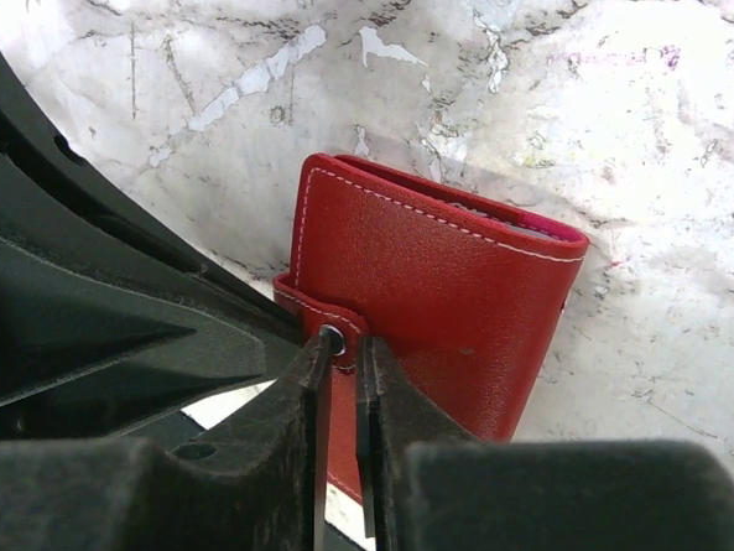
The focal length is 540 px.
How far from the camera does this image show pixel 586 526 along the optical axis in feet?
0.100

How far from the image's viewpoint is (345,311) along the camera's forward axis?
147 millimetres

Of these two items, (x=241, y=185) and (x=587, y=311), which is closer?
(x=587, y=311)

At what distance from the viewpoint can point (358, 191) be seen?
0.441 feet

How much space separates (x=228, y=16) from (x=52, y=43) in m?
0.092

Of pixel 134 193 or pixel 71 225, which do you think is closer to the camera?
pixel 71 225

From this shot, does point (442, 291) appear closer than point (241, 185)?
Yes

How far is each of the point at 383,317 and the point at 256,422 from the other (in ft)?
0.203

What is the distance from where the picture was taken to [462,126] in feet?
0.447

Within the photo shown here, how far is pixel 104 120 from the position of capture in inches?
8.06

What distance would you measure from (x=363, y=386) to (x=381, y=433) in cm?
2.4

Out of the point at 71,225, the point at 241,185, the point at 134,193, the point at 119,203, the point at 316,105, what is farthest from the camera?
the point at 134,193

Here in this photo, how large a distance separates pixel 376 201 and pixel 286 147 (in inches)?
1.90

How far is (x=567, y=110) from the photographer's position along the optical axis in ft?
0.402

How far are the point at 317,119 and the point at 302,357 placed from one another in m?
0.072

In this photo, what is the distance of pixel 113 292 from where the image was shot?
0.122 metres

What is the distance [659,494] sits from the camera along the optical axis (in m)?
0.032

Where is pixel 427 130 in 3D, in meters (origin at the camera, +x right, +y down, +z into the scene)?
(0.016, -0.038, 0.141)

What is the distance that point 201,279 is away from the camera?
5.35 inches

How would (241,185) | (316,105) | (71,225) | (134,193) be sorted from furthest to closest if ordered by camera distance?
1. (134,193)
2. (241,185)
3. (316,105)
4. (71,225)

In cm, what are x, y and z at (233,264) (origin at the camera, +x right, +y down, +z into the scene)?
(-4.8, -0.4, 19.5)

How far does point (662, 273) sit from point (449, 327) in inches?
2.00

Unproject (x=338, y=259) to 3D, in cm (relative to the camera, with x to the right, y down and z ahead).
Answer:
(-0.8, -0.4, 14.4)
